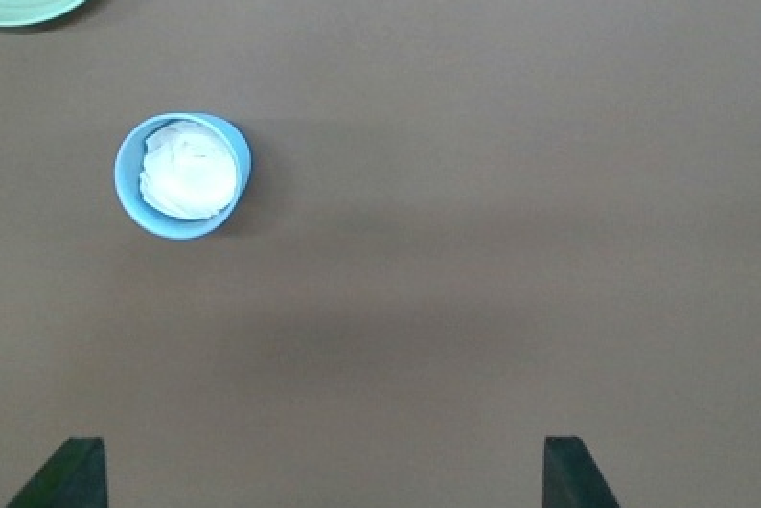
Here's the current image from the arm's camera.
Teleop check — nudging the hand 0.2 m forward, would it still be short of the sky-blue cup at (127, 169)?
yes
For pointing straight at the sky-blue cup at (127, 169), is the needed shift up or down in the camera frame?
up
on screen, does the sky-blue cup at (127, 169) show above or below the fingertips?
above
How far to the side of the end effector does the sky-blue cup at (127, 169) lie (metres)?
0.148 m left
